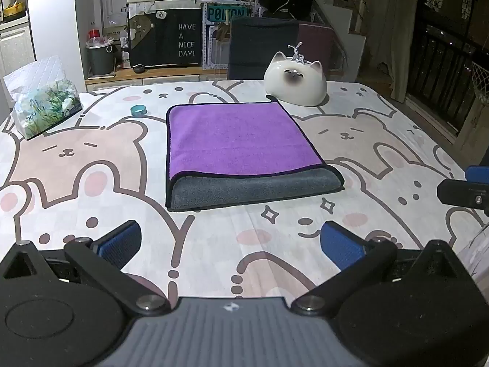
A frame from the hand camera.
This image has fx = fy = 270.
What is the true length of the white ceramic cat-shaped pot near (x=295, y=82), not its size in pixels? A ruler laid along the white ceramic cat-shaped pot near (x=295, y=82) would read about 17.3cm.
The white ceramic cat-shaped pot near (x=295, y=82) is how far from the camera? The estimated depth of the white ceramic cat-shaped pot near (x=295, y=82) from the camera is 67.4cm.
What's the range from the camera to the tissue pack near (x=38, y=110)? The estimated depth of the tissue pack near (x=38, y=110) from the camera is 51.5cm.
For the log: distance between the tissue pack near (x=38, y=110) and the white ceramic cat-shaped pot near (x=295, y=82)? The distance separating the tissue pack near (x=38, y=110) and the white ceramic cat-shaped pot near (x=295, y=82) is roughly 64.5cm.
